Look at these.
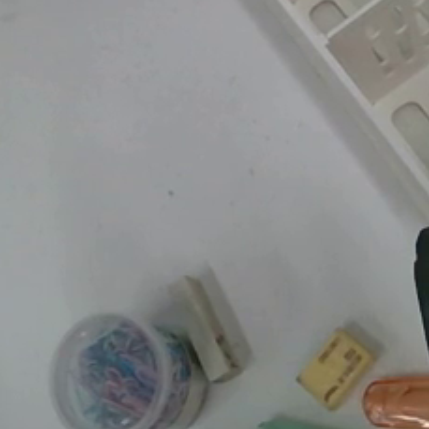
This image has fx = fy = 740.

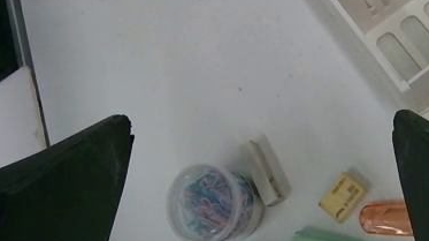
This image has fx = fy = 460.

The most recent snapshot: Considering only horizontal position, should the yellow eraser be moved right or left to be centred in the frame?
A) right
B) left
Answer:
B) left
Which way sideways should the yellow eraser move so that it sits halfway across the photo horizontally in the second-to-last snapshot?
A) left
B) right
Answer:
A) left
